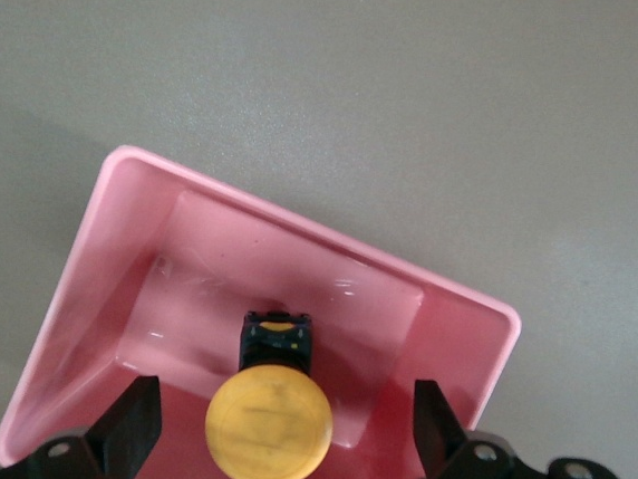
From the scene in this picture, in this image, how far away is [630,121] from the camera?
0.217 meters

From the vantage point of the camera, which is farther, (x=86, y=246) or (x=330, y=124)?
(x=330, y=124)

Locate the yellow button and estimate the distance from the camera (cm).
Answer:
(270, 421), 12.7 cm

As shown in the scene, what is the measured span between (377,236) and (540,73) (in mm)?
114

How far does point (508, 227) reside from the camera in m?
0.216

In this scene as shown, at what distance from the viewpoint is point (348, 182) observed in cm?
20.6

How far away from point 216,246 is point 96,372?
0.073 m

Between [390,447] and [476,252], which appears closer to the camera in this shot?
[390,447]

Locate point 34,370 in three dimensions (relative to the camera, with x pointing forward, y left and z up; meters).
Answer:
(0.132, 0.088, -0.040)

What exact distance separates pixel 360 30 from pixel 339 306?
0.131m

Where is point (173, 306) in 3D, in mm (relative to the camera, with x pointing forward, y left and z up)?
(201, 68, -31)

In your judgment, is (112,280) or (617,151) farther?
(617,151)

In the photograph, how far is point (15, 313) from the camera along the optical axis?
0.198m

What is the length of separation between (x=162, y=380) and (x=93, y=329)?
52 mm

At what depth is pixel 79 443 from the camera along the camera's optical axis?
106 millimetres

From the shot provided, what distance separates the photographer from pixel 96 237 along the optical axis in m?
0.135

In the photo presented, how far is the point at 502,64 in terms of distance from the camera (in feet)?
0.682

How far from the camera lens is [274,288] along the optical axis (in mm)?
205

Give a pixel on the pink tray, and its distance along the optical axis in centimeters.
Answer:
(94, 243), 13.6 centimeters
